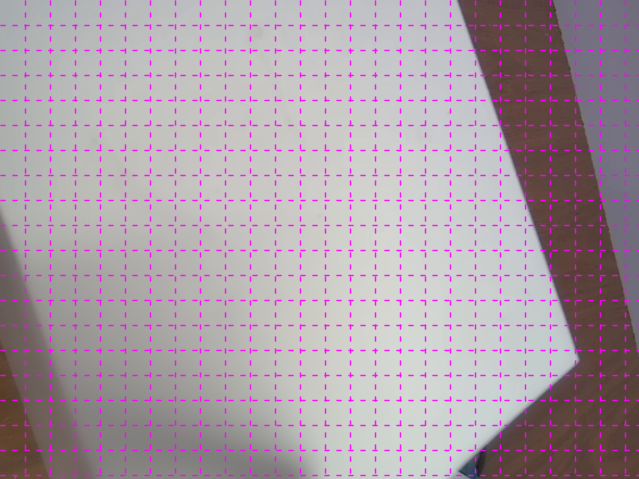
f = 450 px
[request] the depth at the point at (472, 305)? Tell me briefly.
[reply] Estimated at 14.5 cm.
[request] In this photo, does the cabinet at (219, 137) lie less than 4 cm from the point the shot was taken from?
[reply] no
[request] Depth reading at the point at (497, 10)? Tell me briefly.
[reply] Around 53.6 cm.
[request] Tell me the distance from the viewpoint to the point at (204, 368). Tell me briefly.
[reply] Maybe 8.3 cm.
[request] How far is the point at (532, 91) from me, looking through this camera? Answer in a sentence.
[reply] The depth is 55.3 cm.
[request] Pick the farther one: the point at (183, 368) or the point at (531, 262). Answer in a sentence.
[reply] I'd go with the point at (531, 262).
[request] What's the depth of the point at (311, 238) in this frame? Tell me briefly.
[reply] Looks like 10.8 cm.
